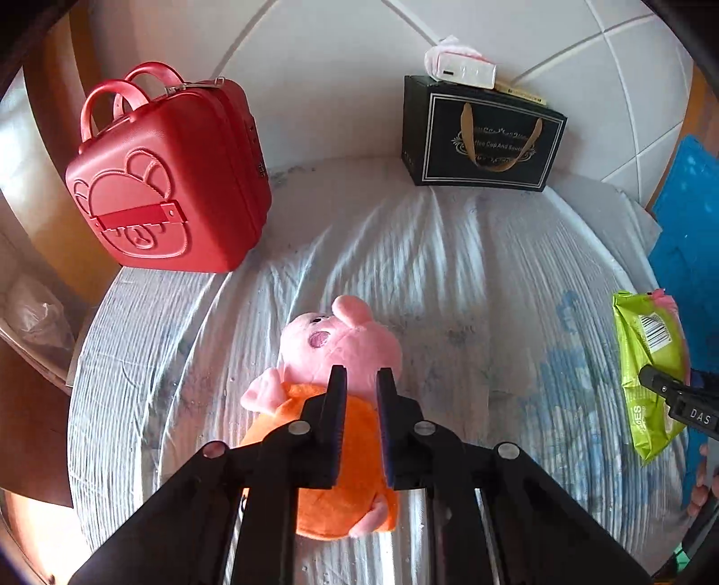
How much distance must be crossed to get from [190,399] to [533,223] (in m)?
0.536

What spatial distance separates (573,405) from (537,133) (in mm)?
403

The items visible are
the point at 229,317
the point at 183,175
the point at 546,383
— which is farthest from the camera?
the point at 229,317

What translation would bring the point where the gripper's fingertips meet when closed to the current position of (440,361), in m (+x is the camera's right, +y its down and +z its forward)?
(0.080, 0.022, 0.127)

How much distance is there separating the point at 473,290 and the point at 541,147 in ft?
1.012

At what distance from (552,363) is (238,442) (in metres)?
0.334

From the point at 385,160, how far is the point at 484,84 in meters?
0.250

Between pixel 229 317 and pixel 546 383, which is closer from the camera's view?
pixel 546 383

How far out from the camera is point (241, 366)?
26.3cm

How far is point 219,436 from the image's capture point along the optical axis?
0.221m

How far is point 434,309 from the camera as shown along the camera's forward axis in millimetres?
291

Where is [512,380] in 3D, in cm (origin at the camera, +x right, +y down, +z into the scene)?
(15.4, 7.8, 24.0)

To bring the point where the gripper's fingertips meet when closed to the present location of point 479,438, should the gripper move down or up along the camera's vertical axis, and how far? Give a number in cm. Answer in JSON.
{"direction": "down", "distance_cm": 8.8}

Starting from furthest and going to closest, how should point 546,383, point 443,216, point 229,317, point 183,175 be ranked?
point 443,216 → point 229,317 → point 546,383 → point 183,175

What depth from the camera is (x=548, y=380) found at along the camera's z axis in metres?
0.236

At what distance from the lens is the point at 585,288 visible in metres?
0.302

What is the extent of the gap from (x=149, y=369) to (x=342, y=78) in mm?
526

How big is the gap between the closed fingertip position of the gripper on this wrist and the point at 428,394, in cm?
13.5

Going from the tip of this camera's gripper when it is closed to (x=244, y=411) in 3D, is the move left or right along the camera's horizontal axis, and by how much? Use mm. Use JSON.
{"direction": "left", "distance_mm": 110}

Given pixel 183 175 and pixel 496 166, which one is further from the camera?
pixel 496 166

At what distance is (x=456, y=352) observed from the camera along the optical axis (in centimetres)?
26.2

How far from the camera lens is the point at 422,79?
315 millimetres

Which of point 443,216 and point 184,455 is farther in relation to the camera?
point 443,216

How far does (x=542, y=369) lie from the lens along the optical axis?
0.244 meters

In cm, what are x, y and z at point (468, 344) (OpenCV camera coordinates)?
(11.2, 4.2, 26.6)

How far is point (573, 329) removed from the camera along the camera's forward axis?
10.53 inches

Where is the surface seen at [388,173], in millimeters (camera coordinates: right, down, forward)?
(52, -229, 452)
